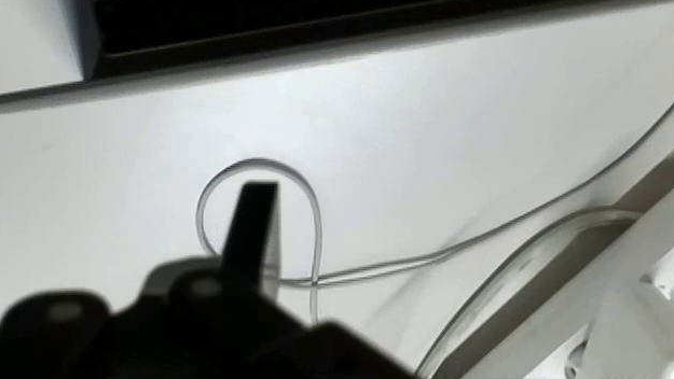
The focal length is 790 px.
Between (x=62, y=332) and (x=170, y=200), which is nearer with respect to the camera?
(x=62, y=332)

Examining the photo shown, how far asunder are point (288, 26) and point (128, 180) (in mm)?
120

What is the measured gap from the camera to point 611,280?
43.5cm

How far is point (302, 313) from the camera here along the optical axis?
47.3 centimetres

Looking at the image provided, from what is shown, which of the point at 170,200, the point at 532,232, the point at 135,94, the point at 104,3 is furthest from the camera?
the point at 532,232

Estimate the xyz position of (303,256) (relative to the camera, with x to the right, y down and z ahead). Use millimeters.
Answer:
(-19, 38, 455)

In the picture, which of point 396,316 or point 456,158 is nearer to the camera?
point 456,158

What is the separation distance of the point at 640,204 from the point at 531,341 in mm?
103

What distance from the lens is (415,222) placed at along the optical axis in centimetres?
45.3

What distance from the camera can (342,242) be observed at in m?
0.454

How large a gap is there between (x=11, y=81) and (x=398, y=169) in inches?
8.03

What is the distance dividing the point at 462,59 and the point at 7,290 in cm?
27.7

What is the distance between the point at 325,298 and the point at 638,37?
0.229 m

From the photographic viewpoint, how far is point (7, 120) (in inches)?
15.63

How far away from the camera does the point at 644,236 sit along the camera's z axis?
445 mm

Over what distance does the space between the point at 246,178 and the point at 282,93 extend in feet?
0.172

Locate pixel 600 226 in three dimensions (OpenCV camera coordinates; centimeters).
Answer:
(15.4, 2.2, 46.5)

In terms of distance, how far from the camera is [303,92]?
1.339 feet

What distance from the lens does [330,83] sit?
407mm

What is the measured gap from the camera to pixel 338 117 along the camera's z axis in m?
0.417

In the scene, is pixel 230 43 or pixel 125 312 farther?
pixel 230 43

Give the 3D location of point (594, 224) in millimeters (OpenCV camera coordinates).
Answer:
(151, 20, 464)

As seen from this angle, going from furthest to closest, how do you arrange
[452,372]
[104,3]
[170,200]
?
[452,372]
[170,200]
[104,3]
